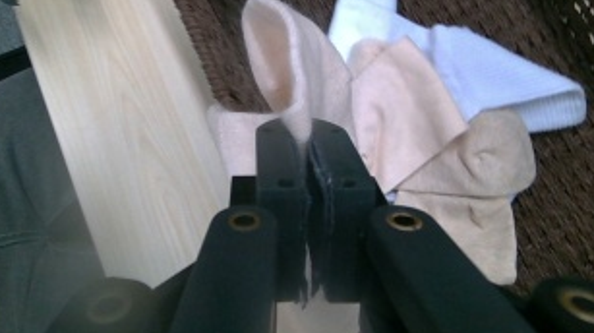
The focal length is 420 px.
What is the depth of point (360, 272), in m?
0.081
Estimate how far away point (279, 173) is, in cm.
8.5
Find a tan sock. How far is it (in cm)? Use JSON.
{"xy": [484, 157], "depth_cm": 28.3}
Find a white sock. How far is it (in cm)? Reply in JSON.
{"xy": [471, 64], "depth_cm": 30.6}
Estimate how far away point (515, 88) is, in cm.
29.3
